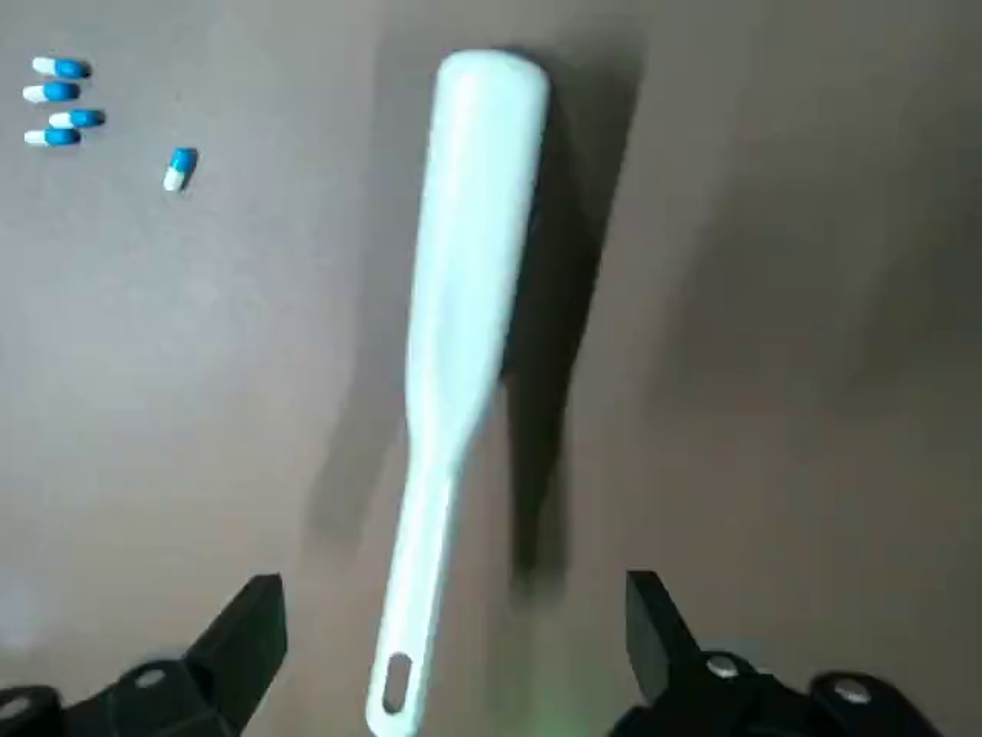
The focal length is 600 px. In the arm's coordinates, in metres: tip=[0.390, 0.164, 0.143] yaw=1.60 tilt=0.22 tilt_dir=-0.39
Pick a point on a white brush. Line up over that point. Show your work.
White brush: at (493, 92)
Where the gripper would land: (502, 393)
Offset right in the image ≈ 0.001 m
Offset up in the image ≈ 0.129 m
Image right, in the arm's axes = (cos(yaw), sin(yaw)) = (cos(1.60), sin(1.60)) = (-0.029, 1.000)
Image up, in the arm's axes = (-sin(yaw), cos(yaw)) = (-1.000, -0.029)
Move = offset right × image right + offset up × image up = 0.001 × (-0.029, 1.000) + 0.129 × (-1.000, -0.029) = (-0.129, -0.003) m
Target = tip + move = (0.390, 0.164) + (-0.129, -0.003) = (0.261, 0.161) m
Length of the move = √((-0.129)² + (-0.003)²) = 0.129 m
Lined up before moving (within 0.02 m)? 0.129 ≥ 0.02, so no
